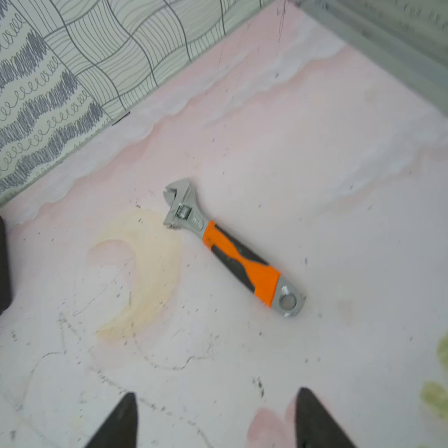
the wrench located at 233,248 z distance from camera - 26.5 cm.
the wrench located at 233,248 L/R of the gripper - Right.
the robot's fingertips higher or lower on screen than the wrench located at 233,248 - Lower.
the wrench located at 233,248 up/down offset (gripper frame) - 3.2 cm down.
